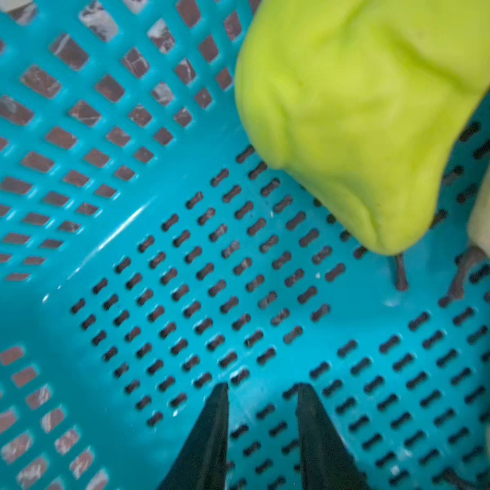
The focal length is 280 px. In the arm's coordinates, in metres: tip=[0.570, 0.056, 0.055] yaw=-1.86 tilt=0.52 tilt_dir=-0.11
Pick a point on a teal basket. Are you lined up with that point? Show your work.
Teal basket: pixel (105, 268)
Spot straight below the gripper: (269, 365)
Error right in the picture ≈ -0.078 m
Error up in the picture ≈ 0.039 m
Picture right, in the arm's axes = (cos(yaw), sin(yaw)) = (cos(-1.86), sin(-1.86)) = (-0.285, -0.958)
Picture up, in the arm's axes = (-sin(yaw), cos(yaw)) = (0.958, -0.285)
Move = error right × picture right + error up × picture up = -0.078 × (-0.285, -0.958) + 0.039 × (0.958, -0.285) = (0.060, 0.064) m
New position = tip + move = (0.570, 0.056) + (0.060, 0.064) = (0.630, 0.120) m
Distance to move = √(0.060² + 0.064²) = 0.088 m
Lined up (within 0.02 m)? 0.088 ≥ 0.02, so no
